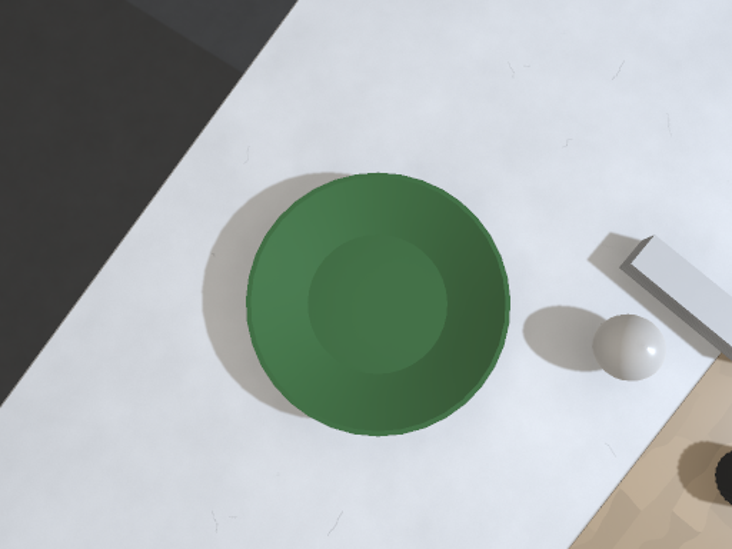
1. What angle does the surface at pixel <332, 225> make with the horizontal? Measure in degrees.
33°
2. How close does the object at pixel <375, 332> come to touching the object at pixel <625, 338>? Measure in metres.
0.054 metres
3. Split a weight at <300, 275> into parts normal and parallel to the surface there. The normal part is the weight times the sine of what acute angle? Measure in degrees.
63°
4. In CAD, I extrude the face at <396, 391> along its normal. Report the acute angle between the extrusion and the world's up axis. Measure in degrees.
32°
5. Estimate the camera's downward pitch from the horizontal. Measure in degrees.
82°
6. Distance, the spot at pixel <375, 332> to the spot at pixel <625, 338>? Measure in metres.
0.146 metres
